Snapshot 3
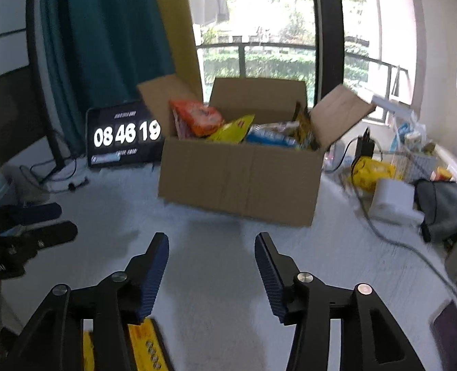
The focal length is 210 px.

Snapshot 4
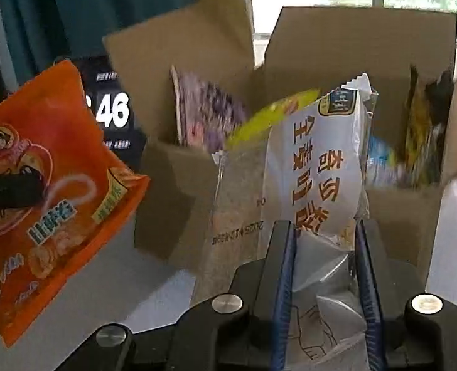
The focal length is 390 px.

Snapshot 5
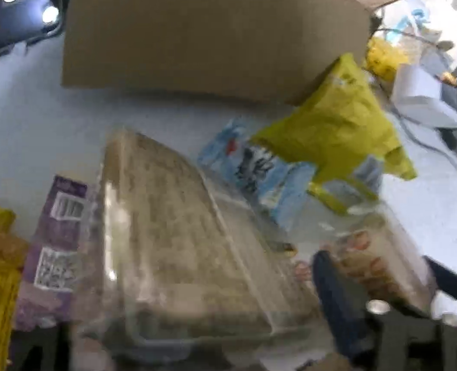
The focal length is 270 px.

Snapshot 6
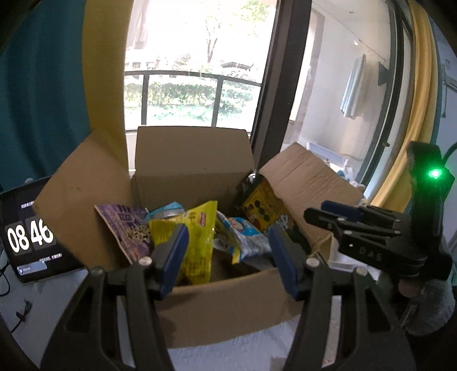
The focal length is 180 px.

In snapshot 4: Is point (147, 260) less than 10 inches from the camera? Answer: No.
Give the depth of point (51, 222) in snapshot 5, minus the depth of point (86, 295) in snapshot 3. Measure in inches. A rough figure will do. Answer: 2 inches.
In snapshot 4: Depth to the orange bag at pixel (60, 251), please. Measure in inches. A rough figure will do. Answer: 9 inches.
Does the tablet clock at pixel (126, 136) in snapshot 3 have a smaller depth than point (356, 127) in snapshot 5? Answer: No.
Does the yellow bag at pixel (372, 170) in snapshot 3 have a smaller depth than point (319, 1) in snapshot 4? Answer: Yes.
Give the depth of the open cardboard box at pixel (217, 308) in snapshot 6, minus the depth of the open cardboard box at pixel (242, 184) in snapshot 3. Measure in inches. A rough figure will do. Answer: -6 inches.
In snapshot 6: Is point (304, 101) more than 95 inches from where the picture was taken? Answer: No.
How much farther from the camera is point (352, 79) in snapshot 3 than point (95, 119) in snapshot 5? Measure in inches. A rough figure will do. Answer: 54 inches.
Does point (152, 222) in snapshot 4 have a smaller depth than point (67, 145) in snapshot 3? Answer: Yes.
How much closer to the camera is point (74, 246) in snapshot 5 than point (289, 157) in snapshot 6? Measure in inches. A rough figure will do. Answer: 10 inches.
